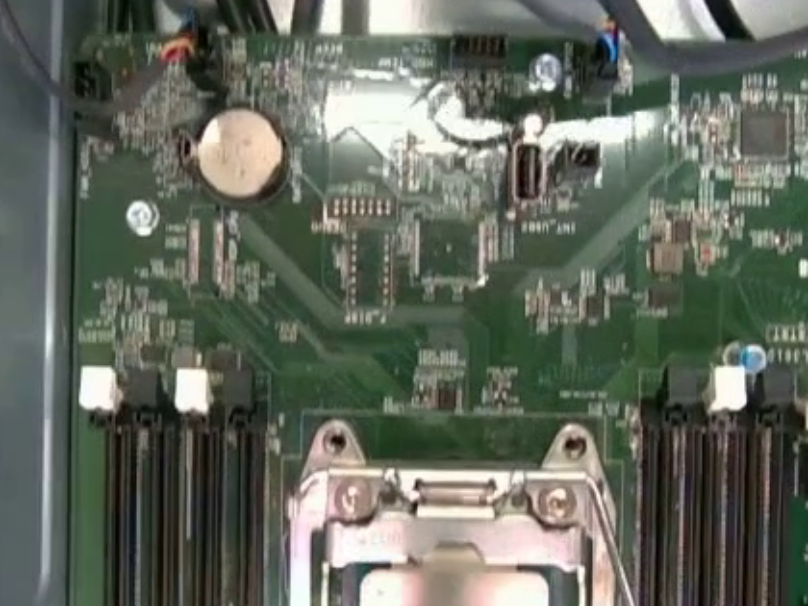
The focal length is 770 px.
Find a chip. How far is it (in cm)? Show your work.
Location: (762, 127)
Opposite edges: (739, 133), (787, 133)
Apparent size = 787 - 739 = 48 px
True size ≈ 1.1 cm
Distance = focal length × true size / apparent size = 770 × 1.1 / 48 = 17.6 cm
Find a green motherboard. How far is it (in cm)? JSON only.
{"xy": [454, 247], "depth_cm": 17.9}
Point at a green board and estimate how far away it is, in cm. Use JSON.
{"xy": [416, 304], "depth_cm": 17.9}
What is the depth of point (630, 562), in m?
0.18
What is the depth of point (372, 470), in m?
0.17
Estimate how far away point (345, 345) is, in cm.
17.9
